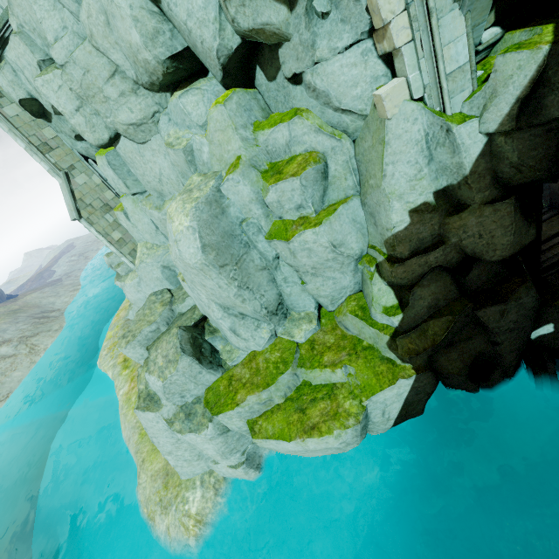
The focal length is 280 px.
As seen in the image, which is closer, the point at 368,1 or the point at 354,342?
the point at 368,1

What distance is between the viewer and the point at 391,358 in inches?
296

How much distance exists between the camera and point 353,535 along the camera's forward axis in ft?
25.8

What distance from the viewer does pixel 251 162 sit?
7.42 metres

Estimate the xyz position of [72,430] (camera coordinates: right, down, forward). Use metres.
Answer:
(-14.03, 10.23, 18.98)

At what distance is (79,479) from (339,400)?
688 inches

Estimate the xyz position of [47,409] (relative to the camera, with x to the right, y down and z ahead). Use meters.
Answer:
(-21.53, 12.04, 25.95)

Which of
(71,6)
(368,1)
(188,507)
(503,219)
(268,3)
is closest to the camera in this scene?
(368,1)

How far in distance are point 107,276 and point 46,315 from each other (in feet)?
32.9

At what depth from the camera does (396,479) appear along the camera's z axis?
8.28m

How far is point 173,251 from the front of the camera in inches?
316

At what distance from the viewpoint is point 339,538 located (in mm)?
7996

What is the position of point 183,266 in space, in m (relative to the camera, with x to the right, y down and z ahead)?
(-2.66, -0.35, 7.77)

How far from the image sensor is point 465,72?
475cm

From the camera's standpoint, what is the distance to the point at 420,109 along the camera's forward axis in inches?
202

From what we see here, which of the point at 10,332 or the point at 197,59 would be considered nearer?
the point at 197,59

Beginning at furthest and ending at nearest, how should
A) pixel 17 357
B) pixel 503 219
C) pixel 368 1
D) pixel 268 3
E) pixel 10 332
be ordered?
pixel 10 332, pixel 17 357, pixel 503 219, pixel 268 3, pixel 368 1

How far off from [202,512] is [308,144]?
1223 cm

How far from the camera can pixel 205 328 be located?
10422 millimetres

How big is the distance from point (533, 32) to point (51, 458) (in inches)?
1133

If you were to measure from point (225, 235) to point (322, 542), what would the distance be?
9293mm

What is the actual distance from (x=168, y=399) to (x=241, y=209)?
6499 mm

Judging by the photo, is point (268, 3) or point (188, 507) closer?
point (268, 3)
